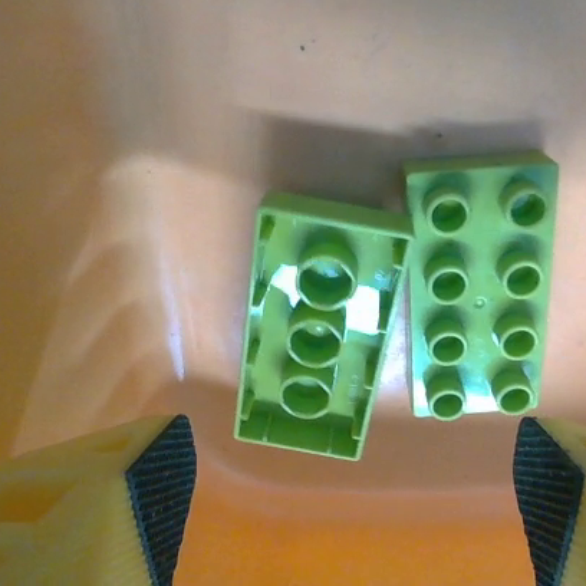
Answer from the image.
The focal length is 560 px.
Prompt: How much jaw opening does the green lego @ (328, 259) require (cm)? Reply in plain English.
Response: The green lego @ (328, 259): about 3.2 cm.

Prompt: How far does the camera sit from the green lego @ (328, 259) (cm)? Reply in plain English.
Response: Approximately 11.6 cm.

